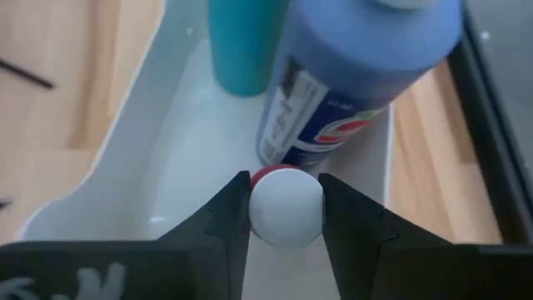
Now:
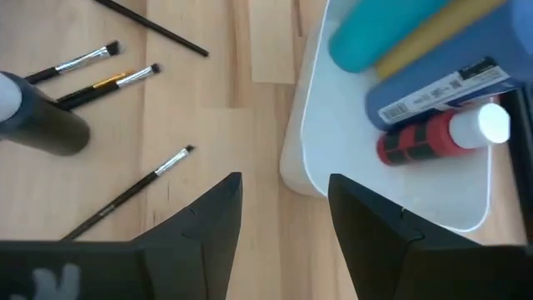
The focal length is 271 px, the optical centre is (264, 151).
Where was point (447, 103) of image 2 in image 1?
[300, 138]
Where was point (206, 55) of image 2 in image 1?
[50, 86]
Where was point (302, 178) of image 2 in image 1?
hidden
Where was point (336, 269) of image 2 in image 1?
out of view
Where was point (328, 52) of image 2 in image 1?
[213, 77]
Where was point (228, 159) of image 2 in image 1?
hidden
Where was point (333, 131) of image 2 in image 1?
[205, 176]
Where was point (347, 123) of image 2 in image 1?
[227, 166]
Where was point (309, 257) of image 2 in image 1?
out of view
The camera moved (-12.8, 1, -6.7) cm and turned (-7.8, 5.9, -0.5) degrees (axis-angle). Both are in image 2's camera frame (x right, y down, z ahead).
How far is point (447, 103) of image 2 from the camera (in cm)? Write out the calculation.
Same point in image 1: (300, 138)
Lens distortion: small
Without the rotation = (300, 138) rotated by (7.8, -5.9, 0.5) degrees = (272, 101)
Disparity in x = 272 − 447 = -175 px
Pixels from centre = 272 − 264 = 8 px
Depth = (focal length × move right − pixels from centre × move ahead) ÷ disparity = (271 × (-12.8) − 8 × (-6.7)) ÷ (-175) = (-3468.8 − (-53.6)) ÷ (-175) = -3415.2 ÷ (-175) = 19.5 cm
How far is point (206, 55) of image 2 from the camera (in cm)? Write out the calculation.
Same point in image 1: (50, 86)
Lens distortion: small
Without the rotation = (50, 86) rotated by (7.8, -5.9, 0.5) degrees = (-11, 34)
Disparity in x = -11 − 206 = -217 px
Pixels from centre = -11 − 264 = -275 px
Depth = (focal length × move right − pixels from centre × move ahead) ÷ disparity = (271 × (-12.8) − (-275) × (-6.7)) ÷ (-217) = (-3468.8 − 1842.5) ÷ (-217) = -5311.3 ÷ (-217) = 24.5 cm
